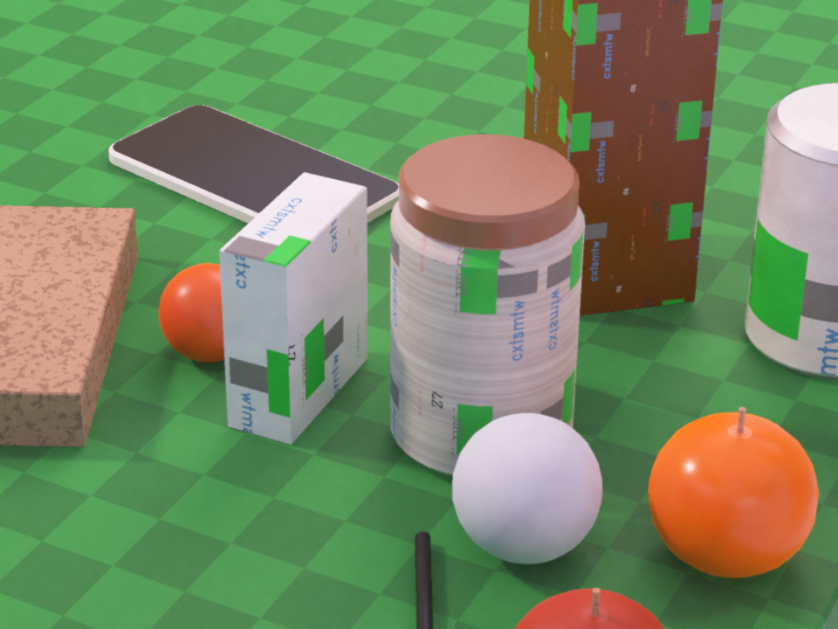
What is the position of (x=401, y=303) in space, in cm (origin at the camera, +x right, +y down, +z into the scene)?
(-0.7, -0.4, 80.3)

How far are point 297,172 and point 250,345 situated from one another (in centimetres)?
21.8

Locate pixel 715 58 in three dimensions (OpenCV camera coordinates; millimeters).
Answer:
(127, -109, 883)

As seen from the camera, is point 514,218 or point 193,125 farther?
point 193,125

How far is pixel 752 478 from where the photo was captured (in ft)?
2.453

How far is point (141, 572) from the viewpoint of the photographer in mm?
781

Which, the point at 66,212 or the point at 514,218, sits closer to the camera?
the point at 514,218

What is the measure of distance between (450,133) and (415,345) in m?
0.306

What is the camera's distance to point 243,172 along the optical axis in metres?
1.034

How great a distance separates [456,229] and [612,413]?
5.67 inches

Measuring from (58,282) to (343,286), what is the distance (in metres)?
0.134

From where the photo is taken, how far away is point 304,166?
1.040 metres

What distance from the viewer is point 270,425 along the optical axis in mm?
850

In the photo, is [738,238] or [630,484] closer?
[630,484]

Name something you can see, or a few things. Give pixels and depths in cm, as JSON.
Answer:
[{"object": "phone", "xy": [236, 163], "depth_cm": 104.1}]

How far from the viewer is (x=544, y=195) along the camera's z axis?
0.779 metres

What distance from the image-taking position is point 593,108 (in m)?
0.881

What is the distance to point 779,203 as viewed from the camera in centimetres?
86.6
